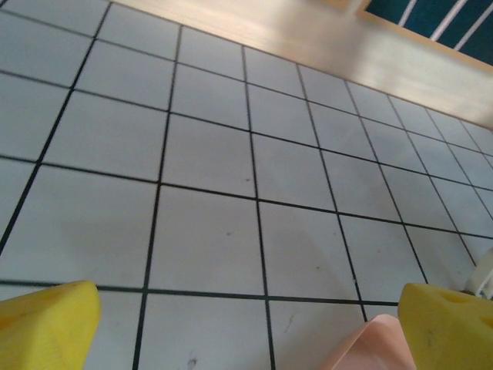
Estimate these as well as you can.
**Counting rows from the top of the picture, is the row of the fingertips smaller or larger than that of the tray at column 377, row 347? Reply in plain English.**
The row number is smaller for the fingertips.

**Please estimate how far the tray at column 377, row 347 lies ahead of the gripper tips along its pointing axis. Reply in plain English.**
It's 10.4 cm.

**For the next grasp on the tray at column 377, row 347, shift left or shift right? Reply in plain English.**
Easy: right.

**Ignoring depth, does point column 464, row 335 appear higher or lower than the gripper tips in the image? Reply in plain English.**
Point column 464, row 335 is lower in the image.

